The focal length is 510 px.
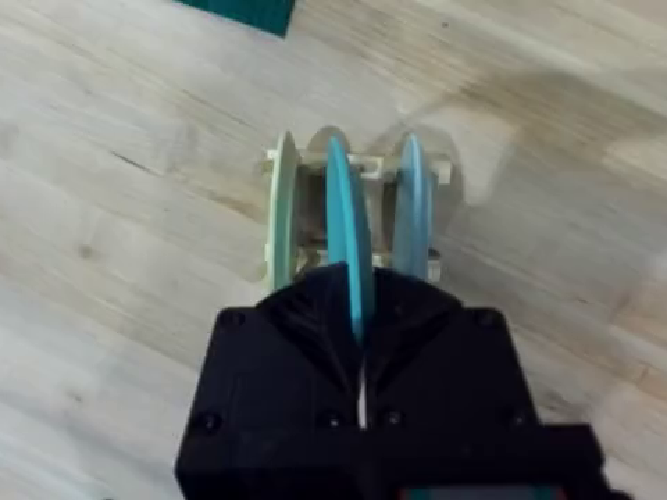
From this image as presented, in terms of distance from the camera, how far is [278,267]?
0.855 ft

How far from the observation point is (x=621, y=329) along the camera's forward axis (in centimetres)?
34.9

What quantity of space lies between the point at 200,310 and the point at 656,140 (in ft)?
1.136

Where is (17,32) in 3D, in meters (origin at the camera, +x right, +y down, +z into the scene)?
(-0.234, -0.162, 0.385)

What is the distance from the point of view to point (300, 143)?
363mm

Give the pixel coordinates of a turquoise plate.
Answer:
[349, 221]

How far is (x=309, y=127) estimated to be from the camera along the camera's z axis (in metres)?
0.359

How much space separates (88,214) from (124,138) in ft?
0.227

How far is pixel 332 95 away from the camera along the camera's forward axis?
1.154ft

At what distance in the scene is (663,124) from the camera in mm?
316

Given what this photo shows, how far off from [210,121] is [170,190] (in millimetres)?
62

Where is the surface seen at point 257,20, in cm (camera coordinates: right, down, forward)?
(-5.2, -15.8, 34.9)

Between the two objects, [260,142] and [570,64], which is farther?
[260,142]

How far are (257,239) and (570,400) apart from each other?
0.851 feet

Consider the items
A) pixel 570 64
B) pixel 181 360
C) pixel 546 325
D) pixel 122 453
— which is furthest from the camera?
pixel 122 453

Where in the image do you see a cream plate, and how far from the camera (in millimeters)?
(281, 209), 257 millimeters

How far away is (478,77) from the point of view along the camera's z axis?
331 mm

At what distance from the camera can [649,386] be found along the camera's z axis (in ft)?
1.159

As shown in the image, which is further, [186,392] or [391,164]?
[186,392]

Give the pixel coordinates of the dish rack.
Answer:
[321, 257]
